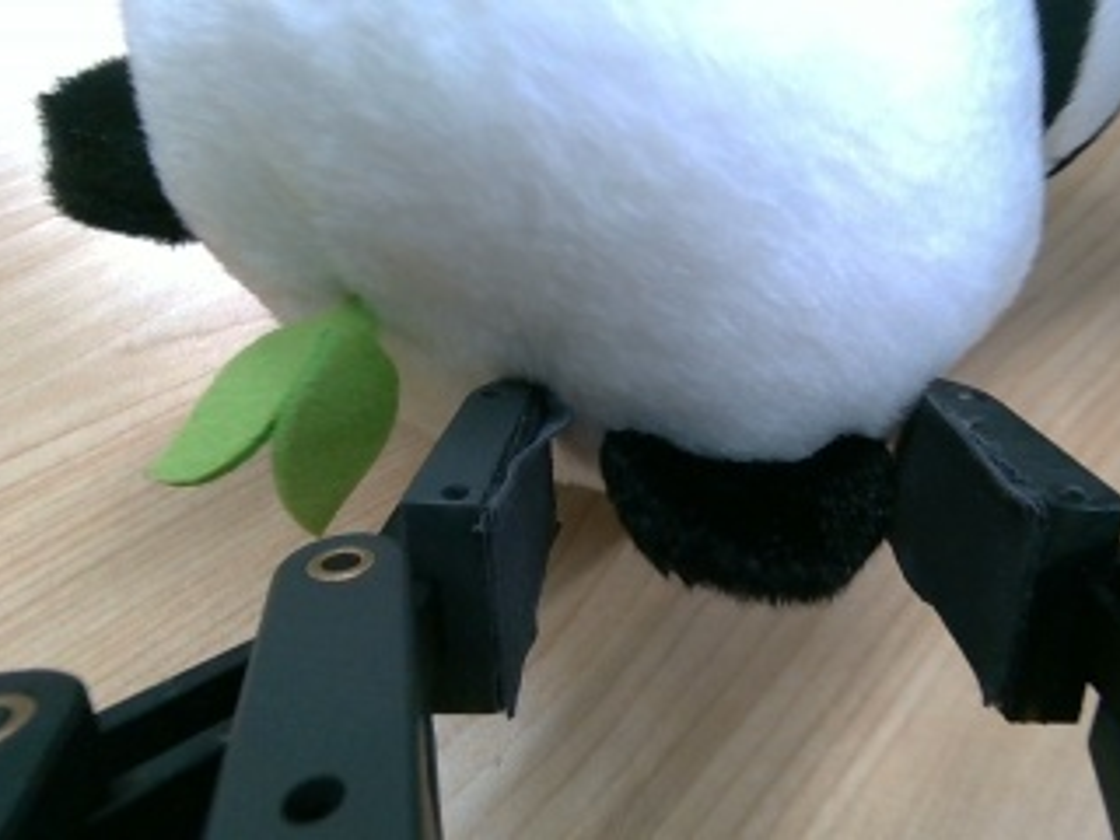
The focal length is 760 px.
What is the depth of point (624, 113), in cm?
8.2
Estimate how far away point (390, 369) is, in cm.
11.4
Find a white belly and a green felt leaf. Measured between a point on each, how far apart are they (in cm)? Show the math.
White belly: pixel (607, 211), depth ≈ 8.7 cm
Green felt leaf: pixel (292, 411), depth ≈ 10.4 cm
Difference in the image plane ≈ 4.9 cm
Depth difference = 10.4 − 8.7 = 1.7 cm
Total distance = √(difference in the image plane² + depth difference²) = √(4.9² + 1.7²) = 5.2 cm
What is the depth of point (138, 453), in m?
0.158
